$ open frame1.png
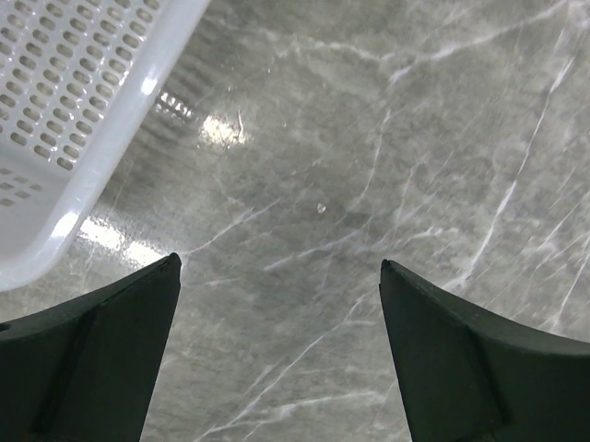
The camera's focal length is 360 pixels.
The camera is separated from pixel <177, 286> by 0.151 m.
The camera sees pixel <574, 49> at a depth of 0.296 m.
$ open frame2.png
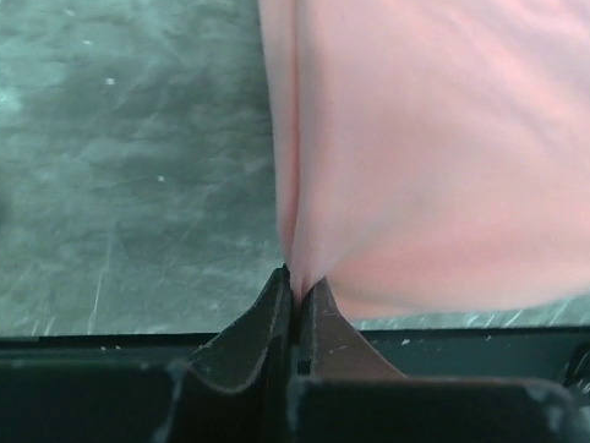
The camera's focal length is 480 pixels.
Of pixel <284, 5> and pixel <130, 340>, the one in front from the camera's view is pixel <284, 5>.
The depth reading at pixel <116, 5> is 0.179 m.
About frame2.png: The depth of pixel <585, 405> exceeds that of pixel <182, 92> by 0.239 m.
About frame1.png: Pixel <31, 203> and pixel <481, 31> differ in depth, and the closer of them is pixel <31, 203>.
